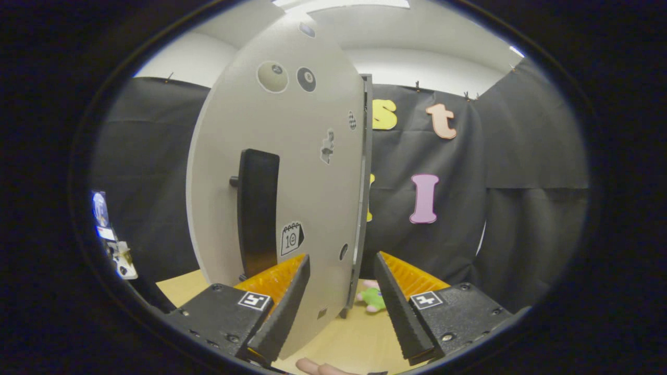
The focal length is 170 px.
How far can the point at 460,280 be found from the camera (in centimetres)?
78.1

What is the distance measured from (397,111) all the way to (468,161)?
539 millimetres

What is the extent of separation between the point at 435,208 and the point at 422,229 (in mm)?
154

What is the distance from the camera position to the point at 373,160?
0.91 m

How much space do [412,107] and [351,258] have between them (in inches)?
38.42

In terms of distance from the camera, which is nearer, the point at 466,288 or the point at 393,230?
the point at 466,288

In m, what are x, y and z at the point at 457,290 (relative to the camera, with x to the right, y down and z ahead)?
(0.065, 0.061, 0.062)

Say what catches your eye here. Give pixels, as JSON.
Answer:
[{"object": "shoe cabinet door", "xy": [292, 172]}, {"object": "tall black handle", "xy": [257, 213]}]

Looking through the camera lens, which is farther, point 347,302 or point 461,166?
point 461,166

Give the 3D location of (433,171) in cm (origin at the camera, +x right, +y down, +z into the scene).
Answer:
(50.9, -14.2, 82.4)

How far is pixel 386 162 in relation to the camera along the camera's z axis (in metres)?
0.89

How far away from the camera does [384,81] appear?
0.91m

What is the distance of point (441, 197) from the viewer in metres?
0.82

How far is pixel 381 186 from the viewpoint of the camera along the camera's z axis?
35.67 inches

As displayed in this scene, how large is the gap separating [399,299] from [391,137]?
0.95 metres

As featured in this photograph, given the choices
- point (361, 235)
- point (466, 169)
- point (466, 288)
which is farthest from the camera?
point (466, 169)

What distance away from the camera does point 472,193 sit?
0.76m

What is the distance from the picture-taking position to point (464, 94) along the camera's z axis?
2.447ft
